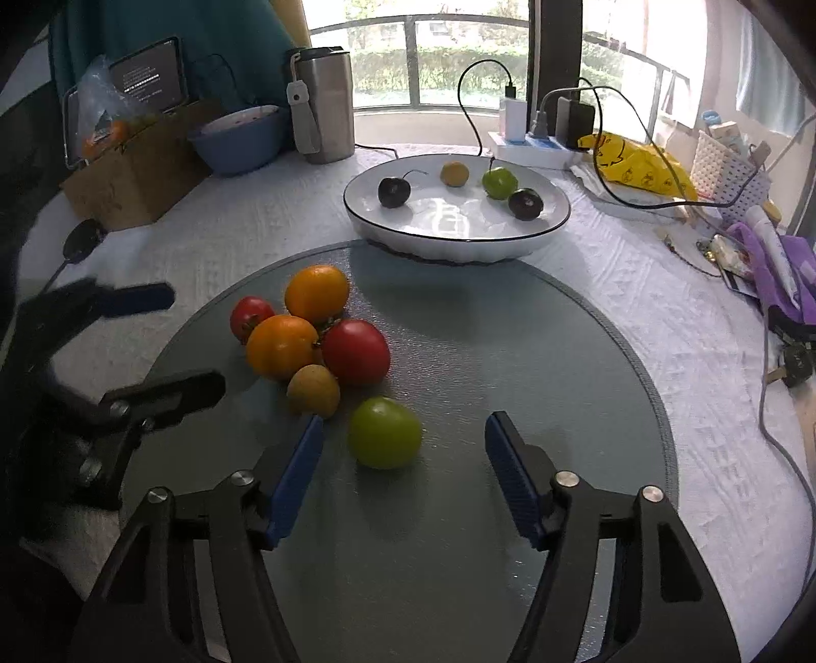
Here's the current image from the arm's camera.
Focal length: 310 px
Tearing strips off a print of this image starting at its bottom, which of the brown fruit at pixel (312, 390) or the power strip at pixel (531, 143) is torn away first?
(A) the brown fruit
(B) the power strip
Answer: (A)
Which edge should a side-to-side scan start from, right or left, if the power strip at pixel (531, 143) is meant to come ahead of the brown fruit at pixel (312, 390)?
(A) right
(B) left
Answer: (A)
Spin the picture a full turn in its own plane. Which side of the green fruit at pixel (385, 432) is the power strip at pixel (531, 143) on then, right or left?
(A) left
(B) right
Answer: (B)
